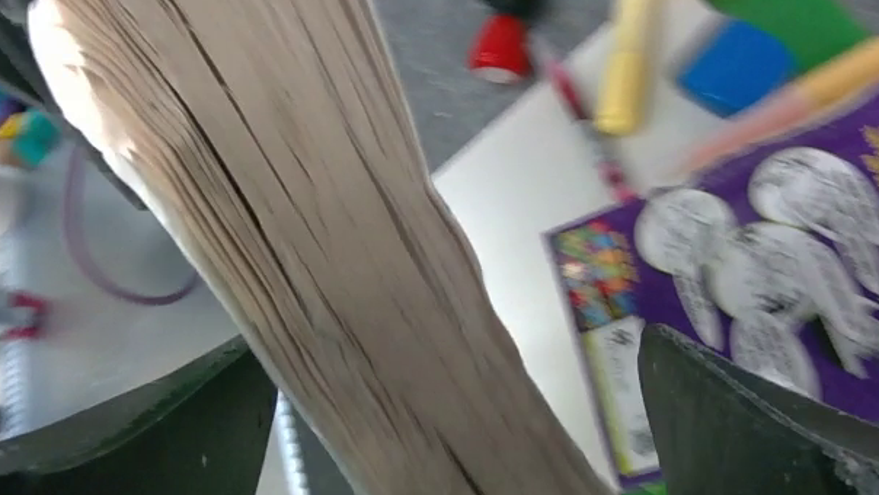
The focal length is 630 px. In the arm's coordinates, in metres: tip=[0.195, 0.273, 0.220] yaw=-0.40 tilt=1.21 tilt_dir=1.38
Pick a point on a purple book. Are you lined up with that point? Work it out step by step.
Purple book: at (866, 259)
Where the gripper would land if it went straight down: (460, 336)
Error right in the picture: about 0.097 m
Error up in the picture: about 0.046 m
Picture right, in the arm's axes = (cos(yaw), sin(yaw)) = (cos(-0.40), sin(-0.40)) = (0.921, -0.389)
Picture up, in the arm's axes = (-sin(yaw), cos(yaw)) = (0.389, 0.921)
Move = error right * picture right + error up * picture up = 0.097 * (0.921, -0.389) + 0.046 * (0.389, 0.921) = (0.107, 0.005) m
Goal = tip + move = (0.195, 0.273) + (0.107, 0.005) = (0.302, 0.278) m
Distance to move = sqrt(0.107^2 + 0.005^2) = 0.107 m
Lined up (within 0.02 m)? 0.107 >= 0.02, so no
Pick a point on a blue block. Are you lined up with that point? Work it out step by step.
Blue block: at (741, 67)
Where the gripper would land if it went straight down: (460, 336)
Error right in the picture: about 0.060 m
Error up in the picture: about 0.157 m
Picture right, in the arm's axes = (cos(yaw), sin(yaw)) = (cos(-0.40), sin(-0.40)) = (0.921, -0.389)
Picture up, in the arm's axes = (-sin(yaw), cos(yaw)) = (0.389, 0.921)
Move = error right * picture right + error up * picture up = 0.060 * (0.921, -0.389) + 0.157 * (0.389, 0.921) = (0.116, 0.121) m
Goal = tip + move = (0.195, 0.273) + (0.116, 0.121) = (0.311, 0.394) m
Distance to move = sqrt(0.116^2 + 0.121^2) = 0.168 m
Lined up (within 0.02 m)? 0.168 >= 0.02, so no
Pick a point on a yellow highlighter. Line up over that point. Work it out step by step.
Yellow highlighter: at (622, 107)
Where the gripper would land if it went straight down: (460, 336)
Error right in the picture: about -0.003 m
Error up in the picture: about 0.154 m
Picture right, in the arm's axes = (cos(yaw), sin(yaw)) = (cos(-0.40), sin(-0.40)) = (0.921, -0.389)
Picture up, in the arm's axes = (-sin(yaw), cos(yaw)) = (0.389, 0.921)
Move = error right * picture right + error up * picture up = -0.003 * (0.921, -0.389) + 0.154 * (0.389, 0.921) = (0.057, 0.143) m
Goal = tip + move = (0.195, 0.273) + (0.057, 0.143) = (0.252, 0.416) m
Distance to move = sqrt(0.057^2 + 0.143^2) = 0.154 m
Already lined up (within 0.02 m)? 0.154 >= 0.02, so no
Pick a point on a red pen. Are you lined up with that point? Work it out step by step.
Red pen: at (609, 168)
Where the gripper would land if it went straight down: (460, 336)
Error right in the picture: about -0.014 m (measured in the arm's xy plane; from this camera angle, the point appears right of the landing spot)
Error up in the picture: about 0.123 m
Picture right, in the arm's axes = (cos(yaw), sin(yaw)) = (cos(-0.40), sin(-0.40)) = (0.921, -0.389)
Picture up, in the arm's axes = (-sin(yaw), cos(yaw)) = (0.389, 0.921)
Move = error right * picture right + error up * picture up = -0.014 * (0.921, -0.389) + 0.123 * (0.389, 0.921) = (0.035, 0.119) m
Goal = tip + move = (0.195, 0.273) + (0.035, 0.119) = (0.230, 0.392) m
Distance to move = sqrt(0.035^2 + 0.119^2) = 0.124 m
Lined up (within 0.02 m)? 0.124 >= 0.02, so no
